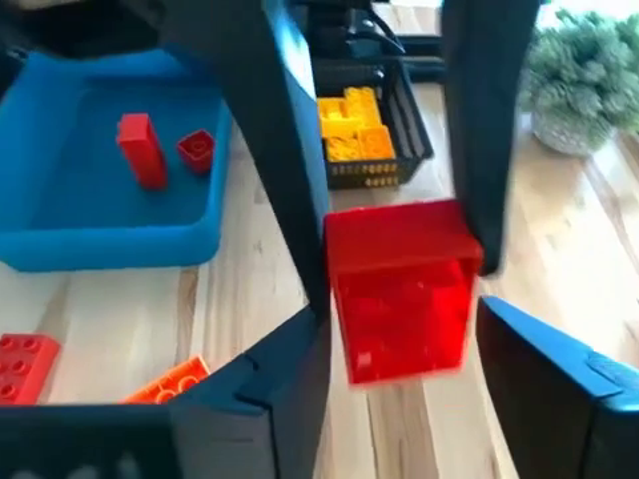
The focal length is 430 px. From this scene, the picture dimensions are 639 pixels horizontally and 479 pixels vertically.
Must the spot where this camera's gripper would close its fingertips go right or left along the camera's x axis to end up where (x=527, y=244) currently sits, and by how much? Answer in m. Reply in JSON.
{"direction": "right", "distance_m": 0.178}

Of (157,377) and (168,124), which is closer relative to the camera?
(157,377)

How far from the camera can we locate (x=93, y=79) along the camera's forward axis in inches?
20.04

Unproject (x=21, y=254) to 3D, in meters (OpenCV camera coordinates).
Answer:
(-0.223, 0.012, 0.352)

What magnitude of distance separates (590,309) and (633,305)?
43 mm

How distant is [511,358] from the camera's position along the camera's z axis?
0.080 m

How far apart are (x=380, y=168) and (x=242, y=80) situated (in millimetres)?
322

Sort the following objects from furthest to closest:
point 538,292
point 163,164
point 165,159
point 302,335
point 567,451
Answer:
1. point 165,159
2. point 163,164
3. point 538,292
4. point 302,335
5. point 567,451

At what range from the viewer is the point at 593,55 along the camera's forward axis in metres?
0.371

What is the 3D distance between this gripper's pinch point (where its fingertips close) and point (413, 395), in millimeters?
241

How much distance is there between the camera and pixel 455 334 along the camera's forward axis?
0.104 m

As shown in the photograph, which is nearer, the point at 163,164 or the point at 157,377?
the point at 157,377

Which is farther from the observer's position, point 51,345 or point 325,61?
point 325,61

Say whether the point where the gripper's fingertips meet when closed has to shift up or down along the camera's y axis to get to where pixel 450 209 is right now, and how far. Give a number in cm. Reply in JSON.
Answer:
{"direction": "up", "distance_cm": 2.5}

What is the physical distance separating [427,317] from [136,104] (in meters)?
0.490

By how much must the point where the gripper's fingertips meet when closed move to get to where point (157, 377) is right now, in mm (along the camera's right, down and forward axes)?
(-141, 83, 227)

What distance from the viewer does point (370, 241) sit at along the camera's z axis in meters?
0.093

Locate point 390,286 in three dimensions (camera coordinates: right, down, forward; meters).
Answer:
(0.016, 0.010, 0.093)

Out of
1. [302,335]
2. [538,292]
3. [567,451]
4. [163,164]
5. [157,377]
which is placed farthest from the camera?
[163,164]

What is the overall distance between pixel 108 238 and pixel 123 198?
104 mm

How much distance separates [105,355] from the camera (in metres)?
0.344

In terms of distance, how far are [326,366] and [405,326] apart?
21mm

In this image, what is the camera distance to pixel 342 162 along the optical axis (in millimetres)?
390

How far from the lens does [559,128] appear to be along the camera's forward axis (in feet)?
1.371

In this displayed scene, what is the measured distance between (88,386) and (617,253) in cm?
46.7

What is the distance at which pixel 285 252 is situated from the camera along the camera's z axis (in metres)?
0.395

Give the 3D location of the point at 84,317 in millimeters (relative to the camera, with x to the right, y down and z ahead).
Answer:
(-184, 61, 362)
